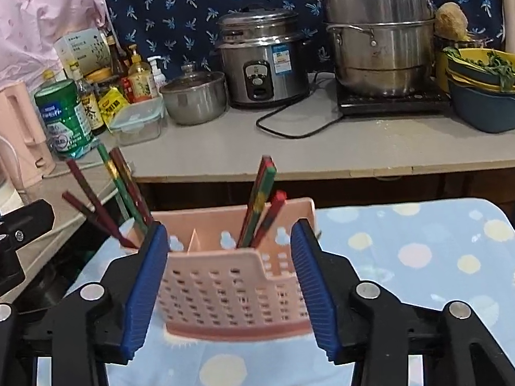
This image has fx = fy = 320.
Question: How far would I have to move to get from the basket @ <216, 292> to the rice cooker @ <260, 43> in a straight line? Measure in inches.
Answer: They're about 26in apart.

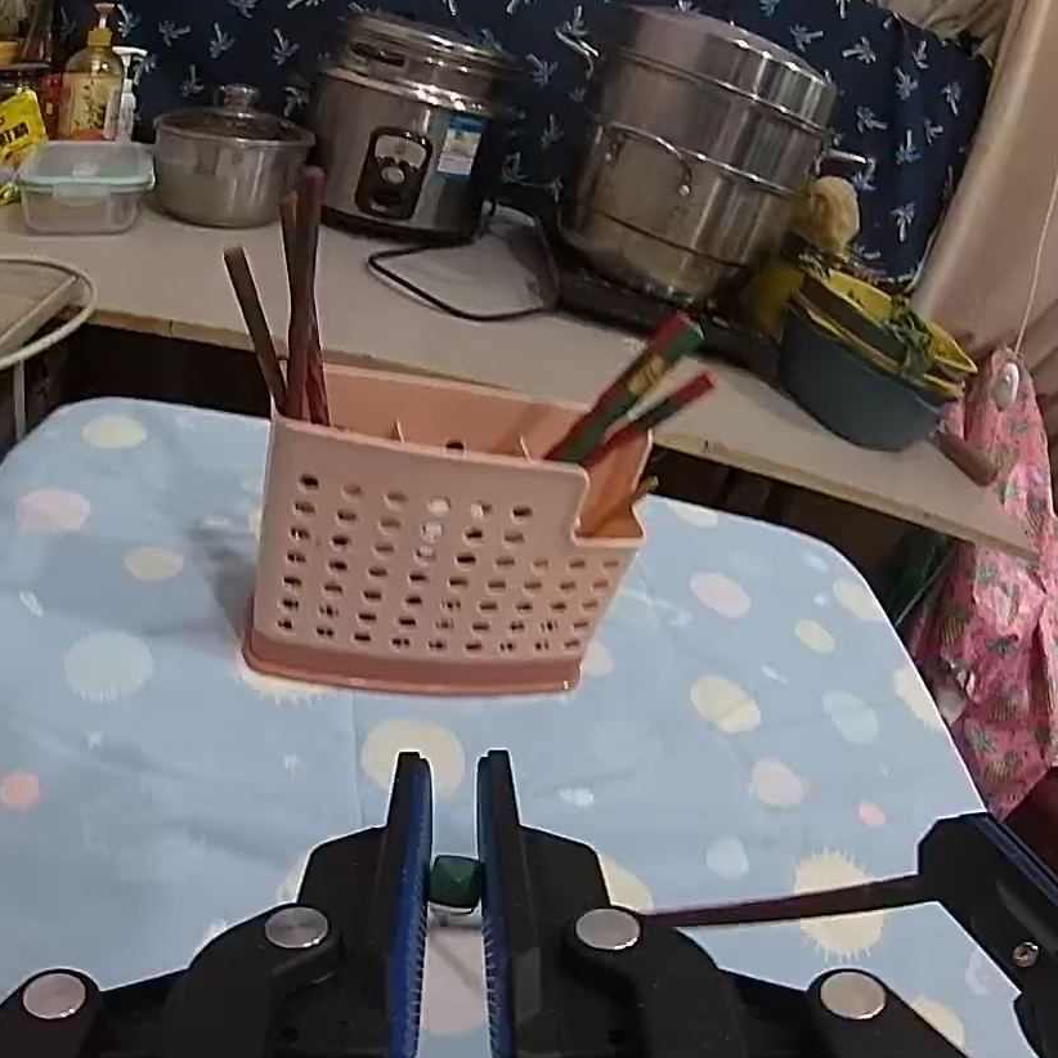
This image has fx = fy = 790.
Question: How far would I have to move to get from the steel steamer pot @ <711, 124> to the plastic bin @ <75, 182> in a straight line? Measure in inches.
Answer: They're about 25in apart.

